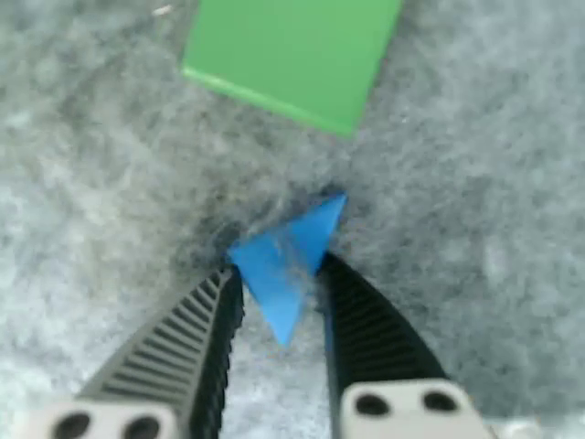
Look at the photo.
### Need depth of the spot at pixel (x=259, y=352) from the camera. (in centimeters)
The spot at pixel (x=259, y=352) sits about 13.2 cm away.

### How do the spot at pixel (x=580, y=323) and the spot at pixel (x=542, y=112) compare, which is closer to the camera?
The spot at pixel (x=542, y=112) is closest.

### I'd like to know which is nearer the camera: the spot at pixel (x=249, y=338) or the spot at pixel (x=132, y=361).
The spot at pixel (x=132, y=361), it seems.

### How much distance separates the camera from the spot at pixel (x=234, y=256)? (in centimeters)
Approximately 11.1 cm.

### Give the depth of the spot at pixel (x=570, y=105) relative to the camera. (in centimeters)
Estimated at 9.9 cm.

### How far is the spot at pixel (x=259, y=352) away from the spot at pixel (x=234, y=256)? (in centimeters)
My estimate is 3.9 cm.

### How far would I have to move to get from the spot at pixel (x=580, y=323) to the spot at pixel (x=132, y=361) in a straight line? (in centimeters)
13.0 cm or so.

